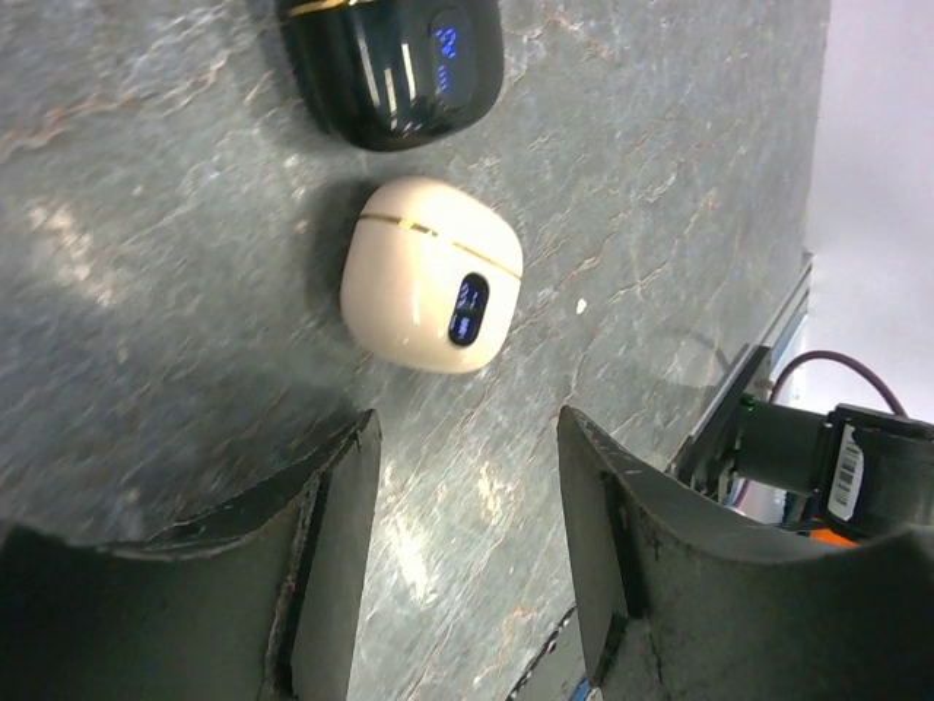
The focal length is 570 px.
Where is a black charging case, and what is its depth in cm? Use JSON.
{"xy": [400, 73], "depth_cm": 11.3}
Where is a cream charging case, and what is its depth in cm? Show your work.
Pixel: (432, 270)
Endpoints: (409, 365), (456, 188)
Apparent span = √((456 - 409)² + (365 - 188)²) = 183 px
Physical span ≈ 4.3 cm
Depth = focal length · physical span / apparent span = 570 · 4.3 / 183 = 13.4 cm
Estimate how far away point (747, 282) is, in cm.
44.1
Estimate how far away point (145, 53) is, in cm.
9.7
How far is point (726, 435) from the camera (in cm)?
42.3
